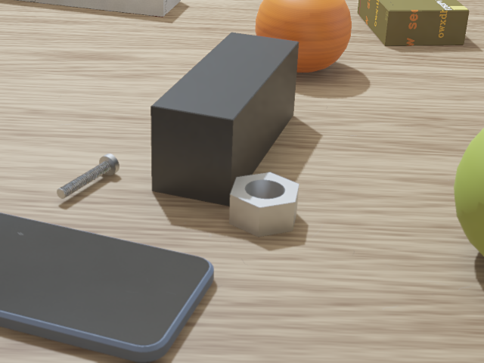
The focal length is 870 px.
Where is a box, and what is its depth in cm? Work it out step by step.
Pixel: (416, 21)
Edges: (366, 23), (466, 23)
Apparent size = 466 − 366 = 100 px
Physical size ≈ 8.3 cm
Distance = focal length × physical size ÷ apparent size = 870 × 8.3 ÷ 100 = 72.2 cm
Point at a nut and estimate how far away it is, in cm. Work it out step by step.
Pixel: (263, 211)
Edges: (229, 203), (297, 206)
Apparent size = √((297 − 229)² + (206 − 203)²) = 68 px
Physical size ≈ 3.3 cm
Distance = focal length × physical size ÷ apparent size = 870 × 3.3 ÷ 68 = 42.2 cm
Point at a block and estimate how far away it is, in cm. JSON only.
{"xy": [222, 117], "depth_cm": 43.0}
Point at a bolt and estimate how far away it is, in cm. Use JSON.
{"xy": [91, 175], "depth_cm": 46.2}
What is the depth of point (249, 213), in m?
0.424
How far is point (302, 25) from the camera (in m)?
0.585
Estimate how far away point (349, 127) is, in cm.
54.5
